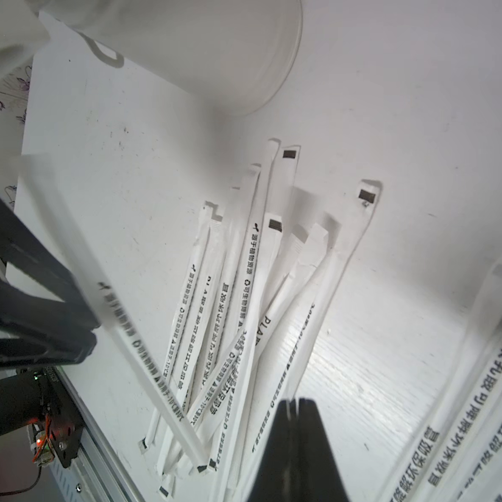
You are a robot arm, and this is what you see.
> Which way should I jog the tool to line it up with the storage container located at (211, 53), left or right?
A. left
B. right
A. left
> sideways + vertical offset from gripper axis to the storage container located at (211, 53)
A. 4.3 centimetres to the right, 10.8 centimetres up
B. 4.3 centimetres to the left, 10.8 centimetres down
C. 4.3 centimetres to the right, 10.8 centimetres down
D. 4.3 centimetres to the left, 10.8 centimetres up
D. 4.3 centimetres to the left, 10.8 centimetres up
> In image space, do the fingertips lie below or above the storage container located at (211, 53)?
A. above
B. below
B. below
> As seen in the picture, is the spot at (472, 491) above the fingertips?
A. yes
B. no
B. no
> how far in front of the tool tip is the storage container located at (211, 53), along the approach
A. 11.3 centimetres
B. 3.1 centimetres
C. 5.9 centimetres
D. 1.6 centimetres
A. 11.3 centimetres
